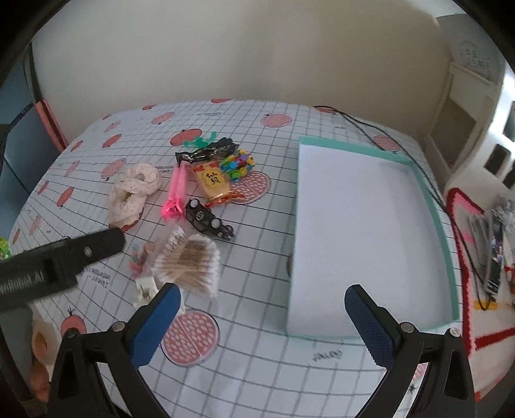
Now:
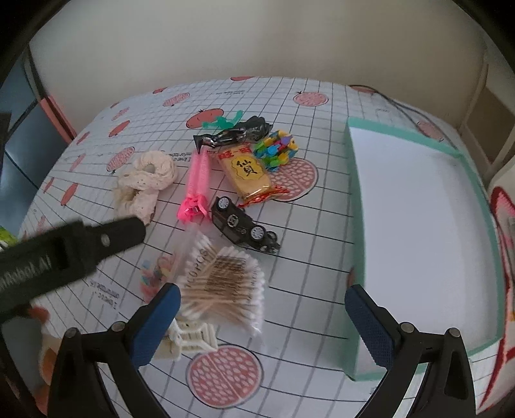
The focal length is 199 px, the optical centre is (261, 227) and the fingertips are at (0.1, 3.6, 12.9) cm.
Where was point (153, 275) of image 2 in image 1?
[140, 257]
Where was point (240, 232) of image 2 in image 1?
[204, 223]
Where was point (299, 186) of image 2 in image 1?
[254, 192]
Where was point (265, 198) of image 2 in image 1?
[225, 201]
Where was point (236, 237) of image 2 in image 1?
[202, 227]
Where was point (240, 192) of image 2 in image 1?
[207, 196]
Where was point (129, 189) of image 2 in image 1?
[123, 192]
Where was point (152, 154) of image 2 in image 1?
[142, 166]
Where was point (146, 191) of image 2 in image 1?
[136, 195]
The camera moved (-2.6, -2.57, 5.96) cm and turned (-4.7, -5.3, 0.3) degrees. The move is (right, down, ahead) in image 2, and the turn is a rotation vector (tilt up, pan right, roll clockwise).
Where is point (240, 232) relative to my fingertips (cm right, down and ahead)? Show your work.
In image 1: (204, 223)
Lens distortion: small
Corrected for the turn = (204, 223) rotated by (4.7, 5.3, -0.3) degrees = (223, 207)
Disparity in y = 207 − 232 = -25 px
Pixels from centre = 207 − 227 = -20 px
Depth = (focal length × move down − pixels from centre × move ahead) ÷ disparity = (199 × (-2.57) − (-20) × 5.96) ÷ (-25) = (-511.43 − (-119.2)) ÷ (-25) = -392.23 ÷ (-25) = 15.7 cm
Right of the camera = (x − centre x) × depth ÷ focal length = (240 − 261) × 15.7 ÷ 199 = -1.7 cm
Down from the camera = (y − centre y) × depth ÷ focal length = (232 − 227) × 15.7 ÷ 199 = 0.4 cm
Offset = (right, down, depth) − fingertips = (-1.7, 0.4, 15.7) − (0.1, 3.6, 12.9) = (-1.8, -3.2, 2.8) cm
Would closing now pinch that exact spot? no
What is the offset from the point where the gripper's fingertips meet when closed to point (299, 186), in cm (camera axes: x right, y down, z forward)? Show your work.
In image 1: (254, 192)
Lens distortion: small
Corrected for the turn = (254, 192) rotated by (4.7, 5.3, -0.3) degrees = (272, 175)
Disparity in x = 272 − 299 = -27 px
Pixels from centre = 272 − 261 = 11 px
Depth = (focal length × move right − pixels from centre × move ahead) ÷ disparity = (199 × (-2.6) − 11 × 5.96) ÷ (-27) = (-517.4 − 65.56) ÷ (-27) = -582.96 ÷ (-27) = 21.6 cm
Right of the camera ≈ 4.3 cm
Down from the camera ≈ -4.6 cm
Offset = (right, down, depth) − fingertips = (4.3, -4.6, 21.6) − (0.1, 3.6, 12.9) = (4.2, -8.2, 8.7) cm
Would closing now pinch that exact spot? no
